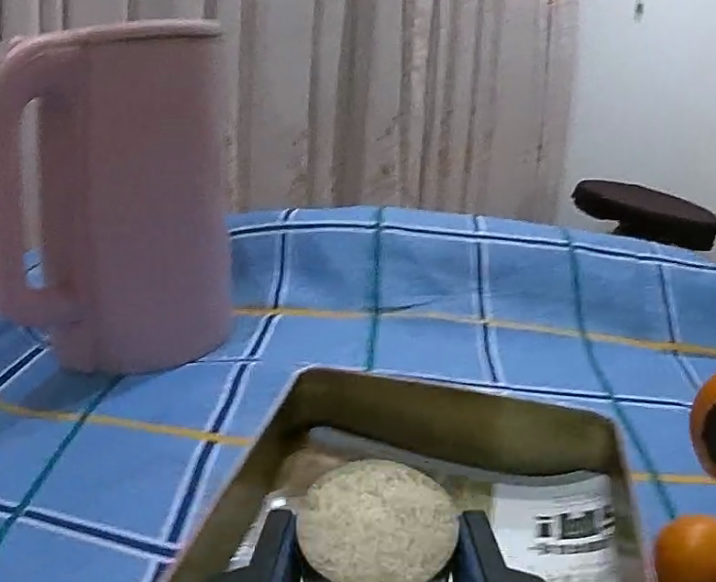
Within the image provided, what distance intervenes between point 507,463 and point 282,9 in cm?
116.4

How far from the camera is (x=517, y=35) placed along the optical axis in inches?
77.14

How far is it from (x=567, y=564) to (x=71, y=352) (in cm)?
30.7

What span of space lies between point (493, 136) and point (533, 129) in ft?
0.926

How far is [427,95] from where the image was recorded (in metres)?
1.591

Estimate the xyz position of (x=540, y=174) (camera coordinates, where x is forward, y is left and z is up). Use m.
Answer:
(2.346, -0.786, 0.527)

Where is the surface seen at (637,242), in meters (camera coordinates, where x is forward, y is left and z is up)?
(0.444, -0.239, 0.049)

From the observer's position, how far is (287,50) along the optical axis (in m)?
1.182

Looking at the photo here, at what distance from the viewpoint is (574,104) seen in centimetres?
245.4

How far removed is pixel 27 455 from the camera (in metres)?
0.246

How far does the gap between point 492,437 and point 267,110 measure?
111.7 centimetres

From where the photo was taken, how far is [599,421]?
0.230m

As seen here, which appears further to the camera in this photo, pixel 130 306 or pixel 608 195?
pixel 608 195

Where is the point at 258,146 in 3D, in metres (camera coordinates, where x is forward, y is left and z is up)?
(1.250, 0.224, 0.335)

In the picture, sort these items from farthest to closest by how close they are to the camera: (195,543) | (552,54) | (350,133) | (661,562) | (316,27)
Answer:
(552,54) → (350,133) → (316,27) → (661,562) → (195,543)

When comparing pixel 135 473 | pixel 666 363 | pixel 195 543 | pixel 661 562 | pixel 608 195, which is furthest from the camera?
pixel 608 195

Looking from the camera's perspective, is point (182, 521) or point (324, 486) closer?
point (324, 486)

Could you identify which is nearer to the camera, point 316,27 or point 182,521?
point 182,521

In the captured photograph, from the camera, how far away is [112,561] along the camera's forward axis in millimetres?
192

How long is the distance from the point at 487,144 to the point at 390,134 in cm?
71.2

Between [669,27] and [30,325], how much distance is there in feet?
8.916

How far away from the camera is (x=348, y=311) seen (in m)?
0.417

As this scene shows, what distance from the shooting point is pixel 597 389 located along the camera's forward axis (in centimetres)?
33.6
